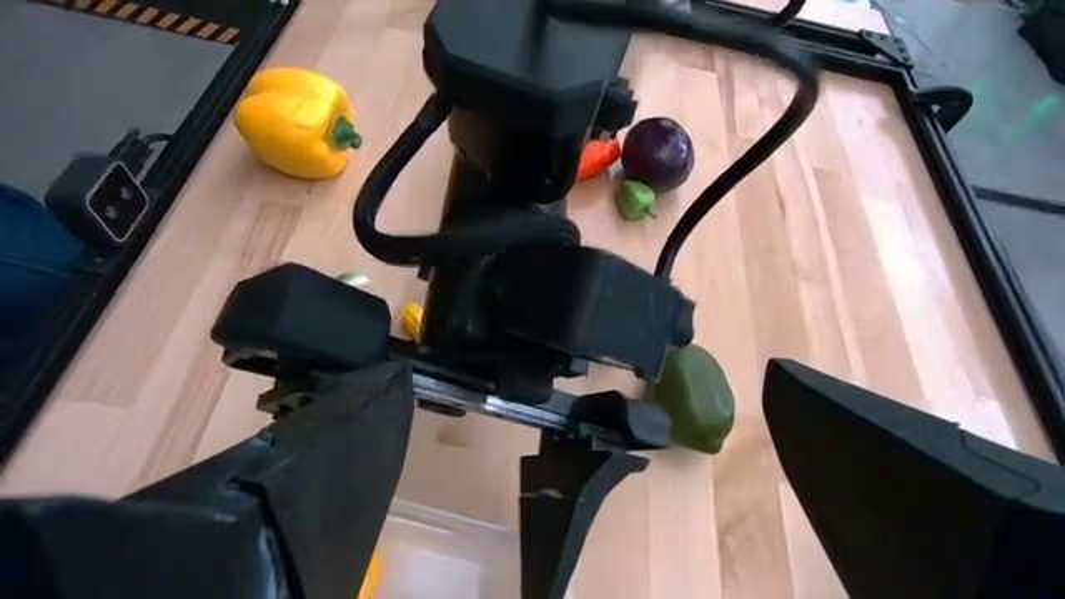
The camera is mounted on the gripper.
Question: Determine the physical width of the purple eggplant at (659, 148). Round it. Tell me briefly.
Answer: 6 cm

Question: Find the distance between the purple eggplant at (659, 148) and the camera. Round it. Tell me briefly.
Answer: Depth: 48 cm.

Question: How far is the orange carrot at (601, 155) from the purple eggplant at (659, 148)? Round it. Answer in a sentence.
Answer: They're about 5 cm apart.

